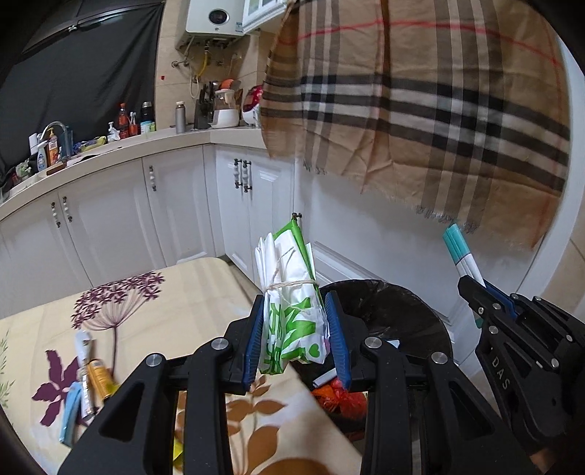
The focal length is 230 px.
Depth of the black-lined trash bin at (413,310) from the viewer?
~357 mm

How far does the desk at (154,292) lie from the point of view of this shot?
~252 mm

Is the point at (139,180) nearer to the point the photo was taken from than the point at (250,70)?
yes

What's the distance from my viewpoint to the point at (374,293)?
~397 mm

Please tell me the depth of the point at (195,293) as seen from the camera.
~259 mm

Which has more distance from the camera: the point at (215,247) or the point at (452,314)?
the point at (215,247)

